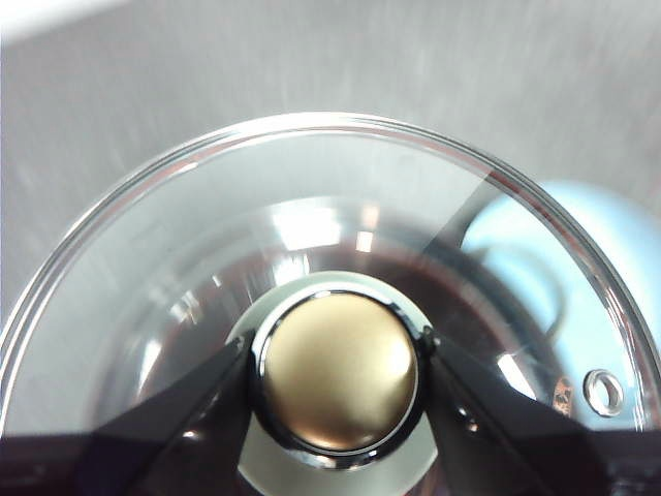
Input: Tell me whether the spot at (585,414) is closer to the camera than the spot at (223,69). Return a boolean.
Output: True
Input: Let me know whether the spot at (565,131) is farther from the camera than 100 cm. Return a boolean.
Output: False
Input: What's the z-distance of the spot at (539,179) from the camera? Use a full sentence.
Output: Measured from the camera, the spot at (539,179) is 46.2 cm away.
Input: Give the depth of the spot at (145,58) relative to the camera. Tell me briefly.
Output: The depth at the spot at (145,58) is 52.5 cm.
